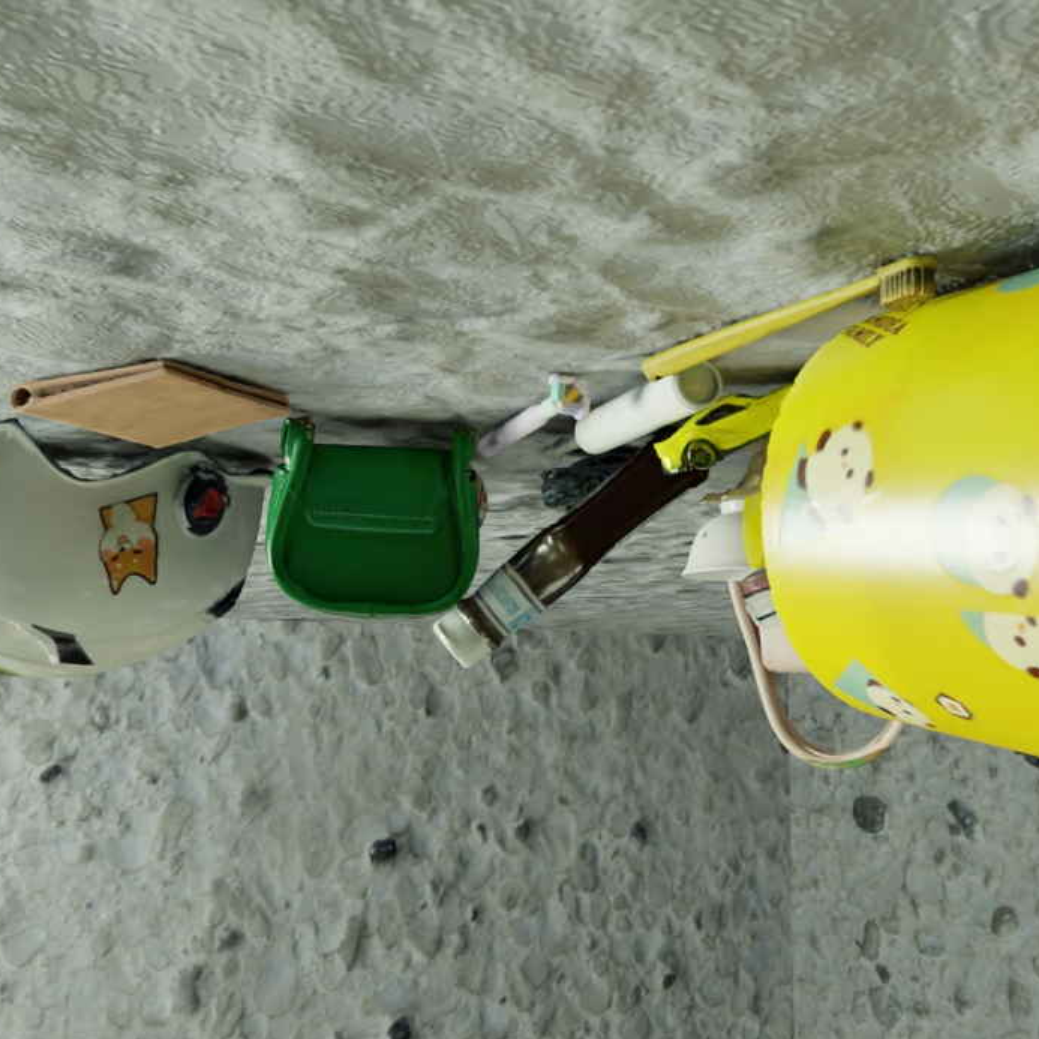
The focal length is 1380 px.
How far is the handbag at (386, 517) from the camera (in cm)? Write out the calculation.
Edges: (267, 517), (482, 517)
Physical size ≈ 13.2 cm
Size in pixels = 482 − 267 = 215 px
Distance = focal length × physical size / size in pixels = 1380 × 13.2 / 215 = 84.7 cm
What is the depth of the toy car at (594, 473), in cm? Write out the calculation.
Edges: (541, 487), (640, 452)
Physical size ≈ 7.3 cm
Size in pixels = √((640 − 541)² + (487 − 452)²) = 105 px
Distance = focal length × physical size / size in pixels = 1380 × 7.3 / 105 = 95.9 cm
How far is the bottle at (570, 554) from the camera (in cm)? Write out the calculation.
Edges: (461, 666), (703, 469)
Physical size ≈ 19.5 cm
Size in pixels = √((703 − 461)² + (666 − 469)²) = 312 px
Distance = focal length × physical size / size in pixels = 1380 × 19.5 / 312 = 86.2 cm
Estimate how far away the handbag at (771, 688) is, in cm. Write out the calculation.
Edges: (729, 584), (896, 741)
Physical size ≈ 21.9 cm
Size in pixels = √((896 − 729)² + (741 − 584)²) = 229 px
Distance = focal length × physical size / size in pixels = 1380 × 21.9 / 229 = 132.0 cm
